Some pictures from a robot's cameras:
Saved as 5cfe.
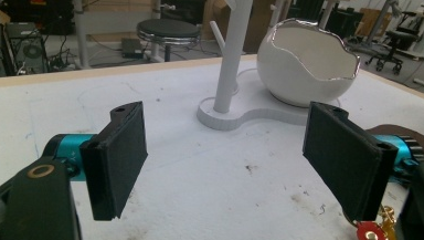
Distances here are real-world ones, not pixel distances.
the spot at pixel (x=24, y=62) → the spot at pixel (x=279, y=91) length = 154 cm
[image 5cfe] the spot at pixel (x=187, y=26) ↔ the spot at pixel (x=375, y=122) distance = 101 cm
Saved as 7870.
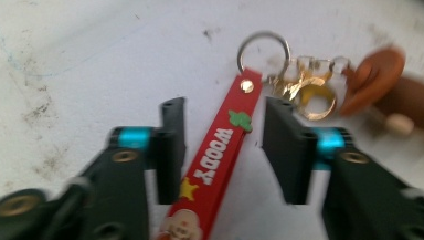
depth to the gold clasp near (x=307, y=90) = 14 cm
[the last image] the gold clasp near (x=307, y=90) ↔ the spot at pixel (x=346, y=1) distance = 9 cm
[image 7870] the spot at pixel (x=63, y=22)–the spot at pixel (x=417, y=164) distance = 25 cm
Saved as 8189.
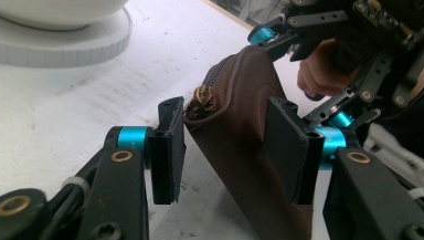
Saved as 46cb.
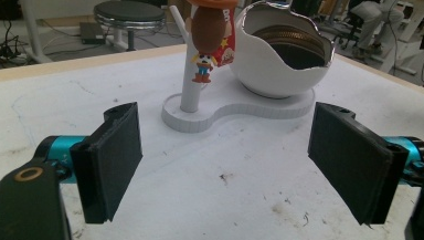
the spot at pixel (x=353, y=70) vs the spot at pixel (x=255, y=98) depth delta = 21 cm
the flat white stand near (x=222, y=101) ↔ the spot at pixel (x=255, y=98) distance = 5 cm
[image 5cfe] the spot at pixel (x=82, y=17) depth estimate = 149 cm
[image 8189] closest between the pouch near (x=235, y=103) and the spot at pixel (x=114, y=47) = the pouch near (x=235, y=103)
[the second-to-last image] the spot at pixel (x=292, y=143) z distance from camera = 8 cm
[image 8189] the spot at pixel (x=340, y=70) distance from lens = 20 cm
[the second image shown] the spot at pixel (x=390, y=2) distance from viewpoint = 18 cm
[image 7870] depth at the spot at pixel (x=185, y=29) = 17 cm
